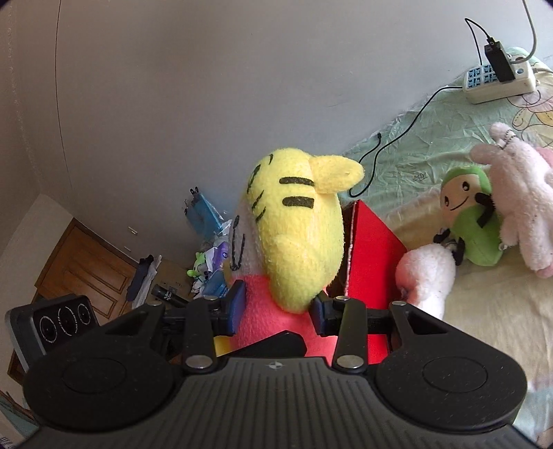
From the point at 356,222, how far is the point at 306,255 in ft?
0.62

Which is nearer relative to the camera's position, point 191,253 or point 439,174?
point 439,174

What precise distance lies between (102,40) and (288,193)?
95.2cm

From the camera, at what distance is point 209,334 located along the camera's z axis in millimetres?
68

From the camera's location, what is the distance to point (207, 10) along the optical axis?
1.531 feet

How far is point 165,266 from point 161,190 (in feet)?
1.51

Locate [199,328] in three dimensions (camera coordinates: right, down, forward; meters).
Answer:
(-0.023, 0.032, 0.071)

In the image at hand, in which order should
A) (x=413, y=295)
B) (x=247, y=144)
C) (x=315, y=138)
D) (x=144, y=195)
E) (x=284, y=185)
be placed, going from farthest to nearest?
1. (x=144, y=195)
2. (x=247, y=144)
3. (x=315, y=138)
4. (x=413, y=295)
5. (x=284, y=185)

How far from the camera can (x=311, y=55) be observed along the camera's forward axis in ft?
1.73

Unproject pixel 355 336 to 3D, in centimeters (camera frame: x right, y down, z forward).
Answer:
(2.3, 3.3, 6.8)

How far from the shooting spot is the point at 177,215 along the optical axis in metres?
1.32

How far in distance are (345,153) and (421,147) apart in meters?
0.29

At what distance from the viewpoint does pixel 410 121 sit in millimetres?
522

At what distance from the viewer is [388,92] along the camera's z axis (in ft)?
1.77

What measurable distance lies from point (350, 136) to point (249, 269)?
2.128 ft

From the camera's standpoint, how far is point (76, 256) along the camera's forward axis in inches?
81.27

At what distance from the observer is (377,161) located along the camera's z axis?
556 mm

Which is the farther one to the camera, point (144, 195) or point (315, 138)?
point (144, 195)

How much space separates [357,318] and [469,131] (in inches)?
18.23

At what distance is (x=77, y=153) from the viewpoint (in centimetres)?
113.2

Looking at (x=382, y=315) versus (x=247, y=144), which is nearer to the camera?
(x=382, y=315)

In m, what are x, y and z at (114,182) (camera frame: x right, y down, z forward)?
(-0.935, -0.239, 1.256)

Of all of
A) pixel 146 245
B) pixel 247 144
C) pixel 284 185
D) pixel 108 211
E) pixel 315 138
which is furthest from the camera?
pixel 146 245
